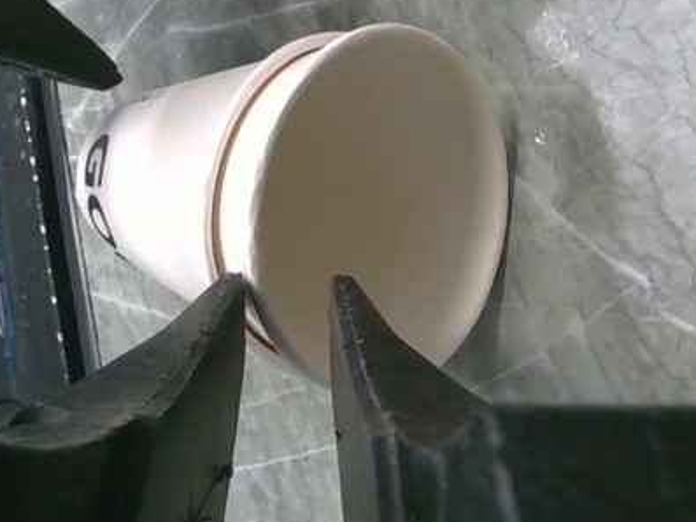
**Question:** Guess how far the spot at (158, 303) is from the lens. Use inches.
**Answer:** Approximately 12.3 inches.

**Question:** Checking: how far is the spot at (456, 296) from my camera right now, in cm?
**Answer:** The camera is 18.5 centimeters from the spot at (456, 296).

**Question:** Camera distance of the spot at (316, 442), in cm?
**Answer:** Maybe 25.1 centimeters.

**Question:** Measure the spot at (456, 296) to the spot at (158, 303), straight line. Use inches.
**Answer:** approx 6.7 inches

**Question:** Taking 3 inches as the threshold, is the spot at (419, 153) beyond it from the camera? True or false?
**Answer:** True.

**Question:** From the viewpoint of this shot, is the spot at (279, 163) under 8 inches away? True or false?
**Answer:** True.

